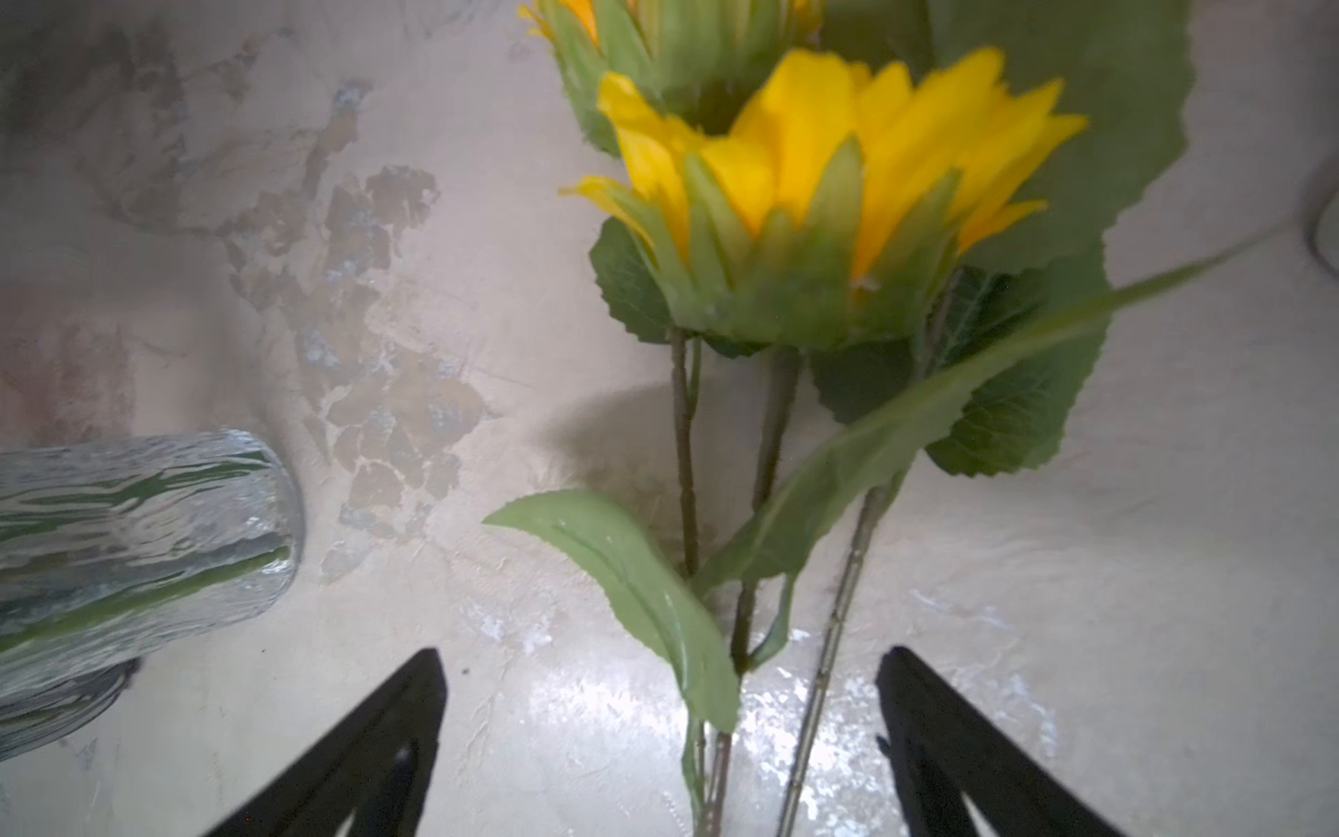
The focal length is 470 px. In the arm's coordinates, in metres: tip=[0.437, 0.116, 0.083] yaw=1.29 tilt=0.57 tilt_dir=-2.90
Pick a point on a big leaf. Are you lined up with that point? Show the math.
Big leaf: pixel (690, 649)
Spot straight below the gripper: (692, 636)
Offset right in the image ≈ -0.001 m
Offset up in the image ≈ -0.003 m
Image right, in the arm's axes = (cos(yaw), sin(yaw)) = (cos(1.29), sin(1.29)) = (0.277, 0.961)
Image up, in the arm's axes = (-sin(yaw), cos(yaw)) = (-0.961, 0.277)
Move = offset right × image right + offset up × image up = -0.001 × (0.277, 0.961) + (-0.003) × (-0.961, 0.277) = (0.003, -0.002) m
Target = tip + move = (0.437, 0.116) + (0.003, -0.002) = (0.440, 0.114) m
Distance to move = √(0.003² + (-0.002)²) = 0.004 m
Lined up (within 0.02 m)? 0.004 < 0.02, so yes
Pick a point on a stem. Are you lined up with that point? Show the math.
Stem: pixel (778, 420)
Spot straight below the gripper: (692, 636)
Offset right in the image ≈ 0.018 m
Offset up in the image ≈ 0.051 m
Image right, in the arm's axes = (cos(yaw), sin(yaw)) = (cos(1.29), sin(1.29)) = (0.277, 0.961)
Image up, in the arm's axes = (-sin(yaw), cos(yaw)) = (-0.961, 0.277)
Move = offset right × image right + offset up × image up = 0.018 × (0.277, 0.961) + 0.051 × (-0.961, 0.277) = (-0.044, 0.031) m
Target = tip + move = (0.437, 0.116) + (-0.044, 0.031) = (0.393, 0.147) m
Distance to move = √((-0.044)² + 0.031²) = 0.054 m
Lined up (within 0.02 m)? 0.054 ≥ 0.02, so no
